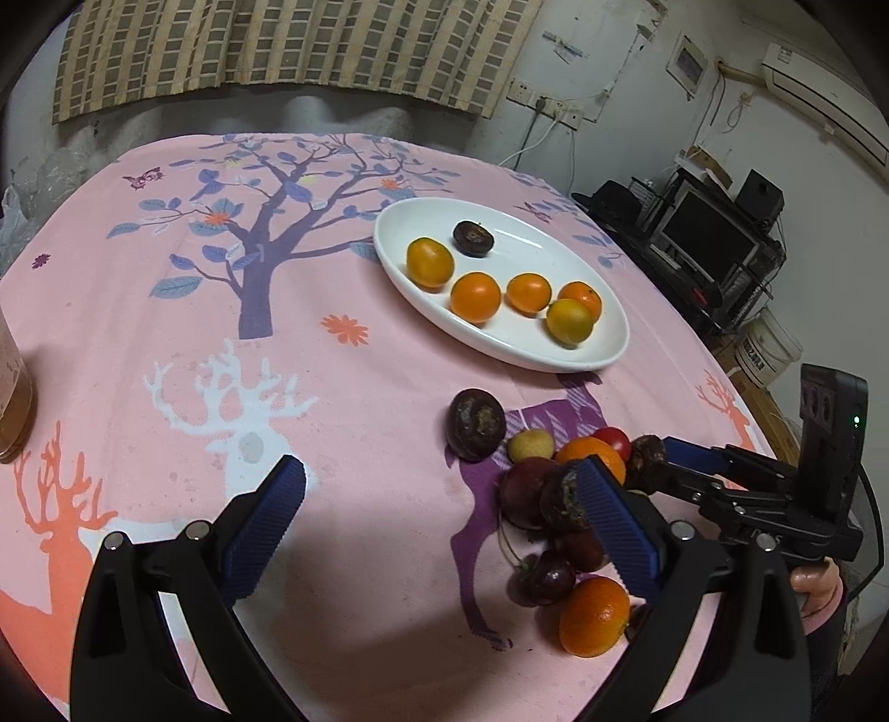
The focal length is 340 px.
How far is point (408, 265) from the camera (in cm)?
25.6
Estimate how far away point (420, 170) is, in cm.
50.2
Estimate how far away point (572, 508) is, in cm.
12.8
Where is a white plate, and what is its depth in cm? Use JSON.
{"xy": [507, 329], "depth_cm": 27.2}
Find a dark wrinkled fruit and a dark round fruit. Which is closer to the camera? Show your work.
Dark wrinkled fruit: pixel (473, 241), depth ≈ 32.2 cm
Dark round fruit: pixel (473, 422), depth ≈ 17.7 cm
Depths: 17.7 < 32.2
Closer to the camera: dark round fruit
